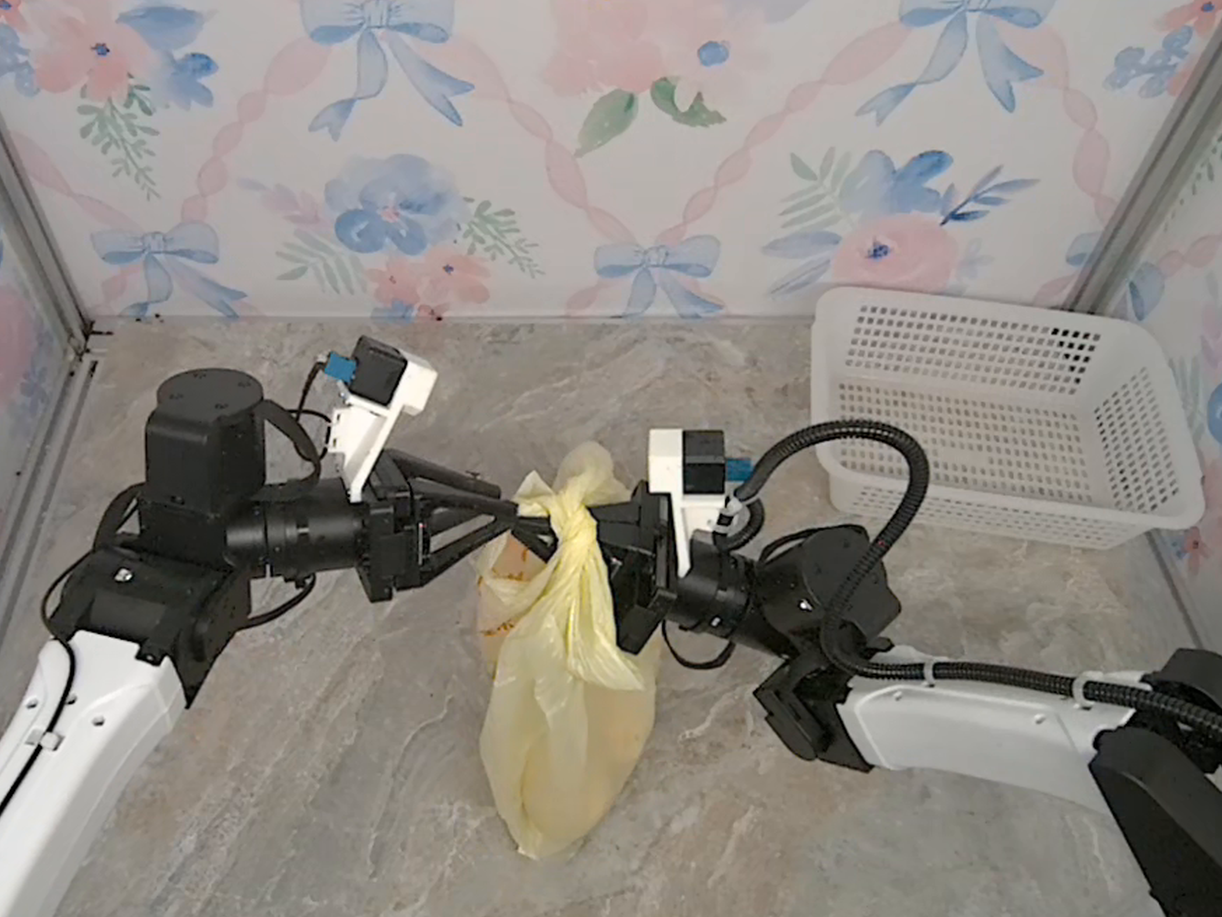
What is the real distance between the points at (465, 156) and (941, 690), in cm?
73.2
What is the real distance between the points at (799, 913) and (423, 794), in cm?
31.9
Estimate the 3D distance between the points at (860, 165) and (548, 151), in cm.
33.3
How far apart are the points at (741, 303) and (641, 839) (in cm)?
66.3
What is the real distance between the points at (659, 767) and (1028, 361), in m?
0.61
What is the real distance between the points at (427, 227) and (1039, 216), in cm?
67.6
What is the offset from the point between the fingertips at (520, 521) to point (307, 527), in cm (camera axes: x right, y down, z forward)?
-12.5, -0.2, -6.8
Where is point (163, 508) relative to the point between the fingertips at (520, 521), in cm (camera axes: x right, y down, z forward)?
-19.5, -1.6, -11.2
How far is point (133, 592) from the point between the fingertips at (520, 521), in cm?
24.8
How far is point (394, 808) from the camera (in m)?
0.88
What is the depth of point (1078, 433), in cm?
112.9
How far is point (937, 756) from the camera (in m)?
0.60
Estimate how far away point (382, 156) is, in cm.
110.5
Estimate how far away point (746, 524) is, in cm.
68.5
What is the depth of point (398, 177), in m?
1.12
